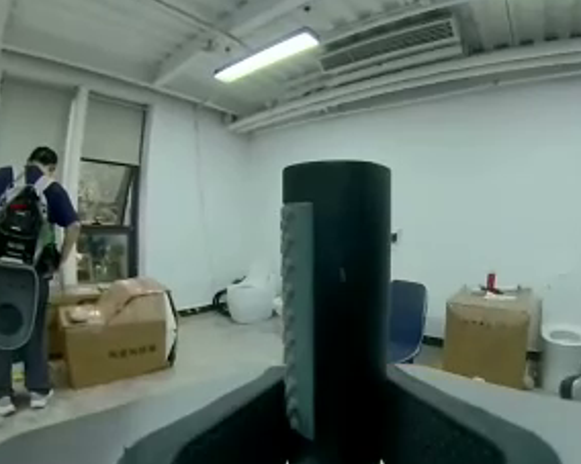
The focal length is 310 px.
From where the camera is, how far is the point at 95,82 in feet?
9.280

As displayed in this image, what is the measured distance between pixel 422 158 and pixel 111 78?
3.421m

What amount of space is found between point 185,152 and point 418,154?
9.017ft

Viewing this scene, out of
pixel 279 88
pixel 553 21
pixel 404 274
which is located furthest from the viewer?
pixel 279 88

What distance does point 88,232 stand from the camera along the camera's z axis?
318.6 centimetres

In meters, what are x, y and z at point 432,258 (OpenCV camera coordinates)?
(1.359, 0.267, 2.749)

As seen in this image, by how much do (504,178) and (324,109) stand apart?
2.132m

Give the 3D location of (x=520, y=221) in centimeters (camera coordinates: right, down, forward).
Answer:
(197.1, -7.4, 221.2)

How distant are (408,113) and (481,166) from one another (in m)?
0.946

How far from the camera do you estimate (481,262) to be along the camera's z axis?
2442mm

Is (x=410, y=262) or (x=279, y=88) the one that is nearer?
(x=410, y=262)

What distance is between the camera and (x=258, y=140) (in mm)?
4292

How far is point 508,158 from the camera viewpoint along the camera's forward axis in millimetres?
2263

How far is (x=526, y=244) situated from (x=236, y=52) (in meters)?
3.213

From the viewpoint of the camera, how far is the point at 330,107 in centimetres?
340.5

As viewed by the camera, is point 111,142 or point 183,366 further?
point 111,142

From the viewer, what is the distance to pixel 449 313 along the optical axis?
192.3 centimetres

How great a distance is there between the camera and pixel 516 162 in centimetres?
221.7

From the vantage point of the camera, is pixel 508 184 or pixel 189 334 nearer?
pixel 508 184

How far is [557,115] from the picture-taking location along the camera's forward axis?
1.949 meters

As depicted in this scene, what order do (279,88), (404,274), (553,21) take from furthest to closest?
1. (279,88)
2. (404,274)
3. (553,21)

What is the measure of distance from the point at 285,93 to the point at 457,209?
2386mm

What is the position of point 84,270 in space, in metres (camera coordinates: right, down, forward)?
(-2.304, 0.444, 3.164)
